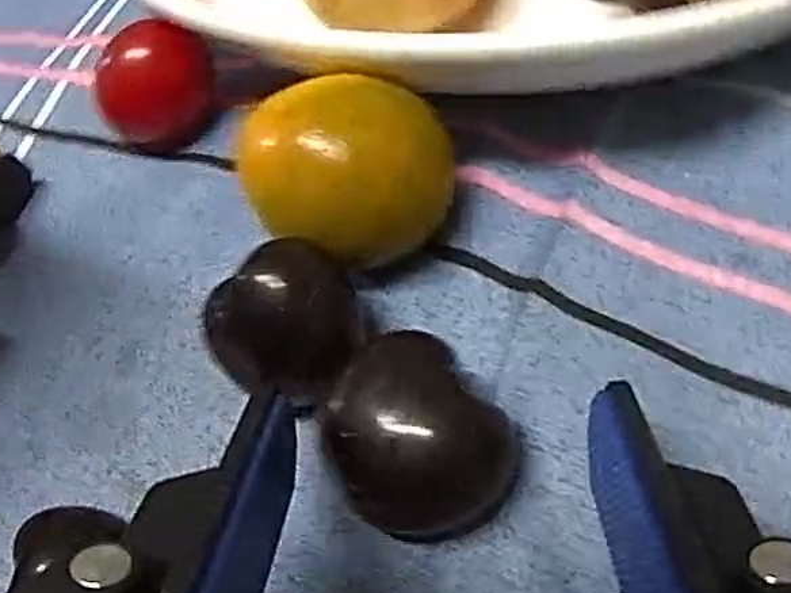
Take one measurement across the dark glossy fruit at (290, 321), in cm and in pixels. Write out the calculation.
Real size ≈ 2.8 cm
Endpoints: (233, 379), (343, 269)
Apparent size = sqrt((343 - 233)^2 + (379 - 269)^2) = 156 px
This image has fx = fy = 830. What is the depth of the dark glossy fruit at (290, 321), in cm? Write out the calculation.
Depth = focal length * real size / apparent size = 830 * 2.8 / 156 = 14.9 cm
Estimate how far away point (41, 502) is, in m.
0.141
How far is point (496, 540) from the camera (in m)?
0.127
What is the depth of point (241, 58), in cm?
21.8
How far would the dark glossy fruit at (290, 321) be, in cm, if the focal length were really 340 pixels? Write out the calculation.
Depth = focal length * real size / apparent size = 340 * 2.8 / 156 = 6.1 cm
